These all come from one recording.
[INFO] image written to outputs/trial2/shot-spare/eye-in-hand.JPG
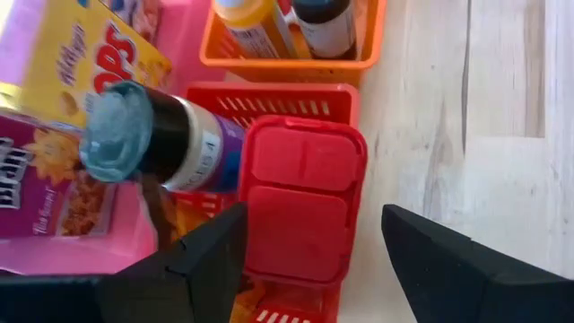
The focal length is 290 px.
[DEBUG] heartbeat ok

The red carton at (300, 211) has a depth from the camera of 0.112 m.
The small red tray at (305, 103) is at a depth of 0.174 m.
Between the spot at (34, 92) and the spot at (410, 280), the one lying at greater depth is the spot at (34, 92).
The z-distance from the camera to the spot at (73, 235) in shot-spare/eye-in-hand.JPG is 0.218 m.
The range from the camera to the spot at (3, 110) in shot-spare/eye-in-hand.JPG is 0.137 m.
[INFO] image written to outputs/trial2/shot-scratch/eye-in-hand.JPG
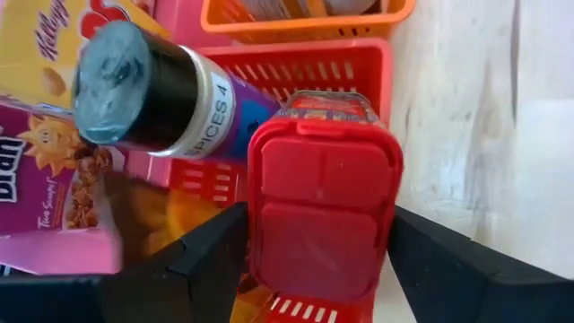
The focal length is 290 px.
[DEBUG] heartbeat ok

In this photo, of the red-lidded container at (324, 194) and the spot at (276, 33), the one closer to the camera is the red-lidded container at (324, 194).
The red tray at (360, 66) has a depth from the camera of 0.144 m.
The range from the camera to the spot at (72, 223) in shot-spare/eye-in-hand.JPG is 0.215 m.
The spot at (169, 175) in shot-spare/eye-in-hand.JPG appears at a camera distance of 0.125 m.
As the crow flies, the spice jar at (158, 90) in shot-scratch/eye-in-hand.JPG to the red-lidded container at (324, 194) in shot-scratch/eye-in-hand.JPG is 0.065 m.
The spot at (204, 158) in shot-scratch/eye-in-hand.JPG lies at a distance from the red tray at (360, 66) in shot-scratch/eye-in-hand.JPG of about 0.087 m.
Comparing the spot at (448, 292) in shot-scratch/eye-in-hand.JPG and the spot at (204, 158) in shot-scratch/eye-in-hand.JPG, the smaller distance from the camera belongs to the spot at (448, 292) in shot-scratch/eye-in-hand.JPG.
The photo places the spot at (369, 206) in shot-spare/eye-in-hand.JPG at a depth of 0.200 m.
